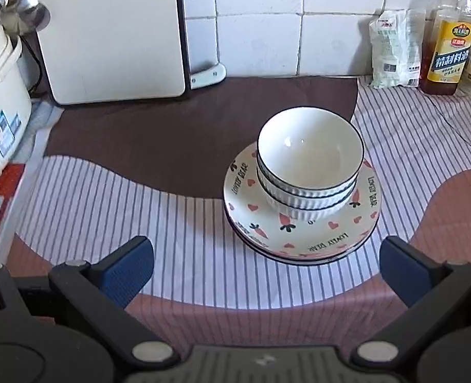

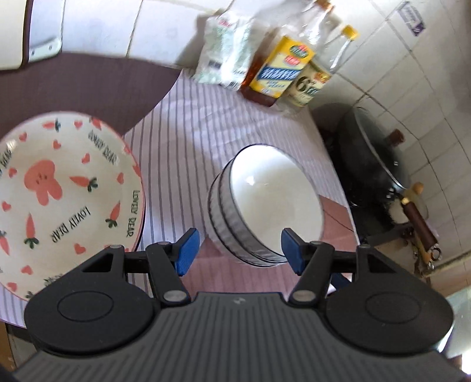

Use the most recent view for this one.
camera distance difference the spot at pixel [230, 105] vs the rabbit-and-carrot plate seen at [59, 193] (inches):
9
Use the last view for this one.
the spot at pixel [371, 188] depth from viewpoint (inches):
17
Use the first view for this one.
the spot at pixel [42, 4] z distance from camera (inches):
21
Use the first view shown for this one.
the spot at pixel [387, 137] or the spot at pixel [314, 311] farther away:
spot at pixel [387, 137]
